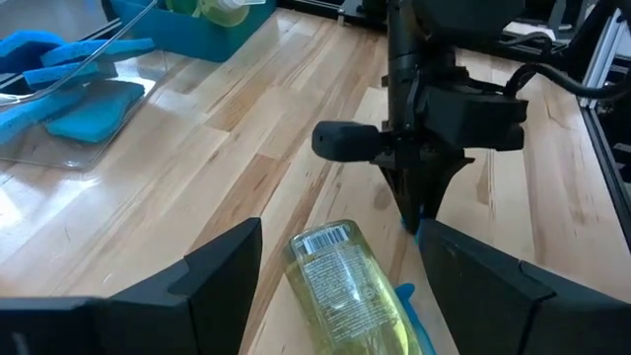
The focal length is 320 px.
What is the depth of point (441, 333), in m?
0.264
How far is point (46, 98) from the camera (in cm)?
34.5
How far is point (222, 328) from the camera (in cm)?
7.2
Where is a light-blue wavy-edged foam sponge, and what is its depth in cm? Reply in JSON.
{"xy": [30, 113], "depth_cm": 33.8}
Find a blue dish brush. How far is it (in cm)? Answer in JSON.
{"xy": [25, 44], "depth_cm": 32.4}
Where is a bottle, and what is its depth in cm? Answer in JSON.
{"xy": [358, 321], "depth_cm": 20.1}
